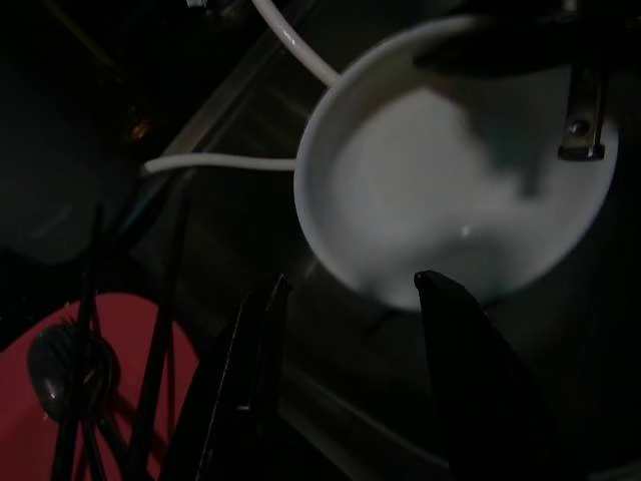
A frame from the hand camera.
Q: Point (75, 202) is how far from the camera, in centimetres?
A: 27.2 centimetres
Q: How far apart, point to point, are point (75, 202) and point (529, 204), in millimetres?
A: 276 millimetres
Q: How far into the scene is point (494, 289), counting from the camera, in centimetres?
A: 18.0 centimetres
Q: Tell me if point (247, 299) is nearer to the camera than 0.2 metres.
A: Yes
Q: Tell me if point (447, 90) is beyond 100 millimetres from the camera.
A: Yes
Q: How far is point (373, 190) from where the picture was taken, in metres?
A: 0.206 metres
